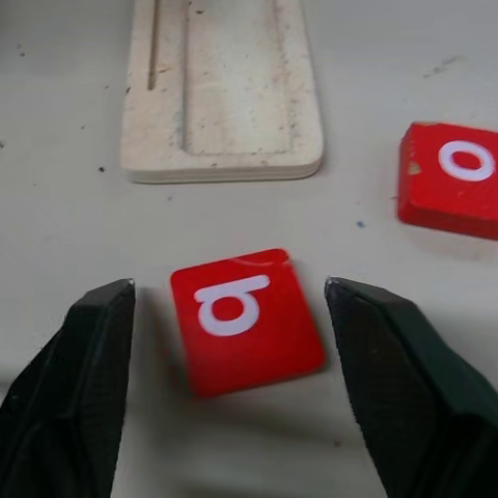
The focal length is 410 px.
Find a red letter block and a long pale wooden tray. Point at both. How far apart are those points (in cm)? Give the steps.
Red letter block: pixel (461, 173), depth ≈ 10.9 cm
Long pale wooden tray: pixel (221, 98), depth ≈ 13.0 cm
Offset across the image ≈ 6.9 cm
Depth offset = 13.0 - 10.9 = 2.1 cm
Total distance = sqrt(offset across the image^2 + depth offset^2) = sqrt(6.9^2 + 2.1^2) = 7.2 cm
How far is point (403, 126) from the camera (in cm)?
12.3
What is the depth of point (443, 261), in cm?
10.7
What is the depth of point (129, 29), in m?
0.15
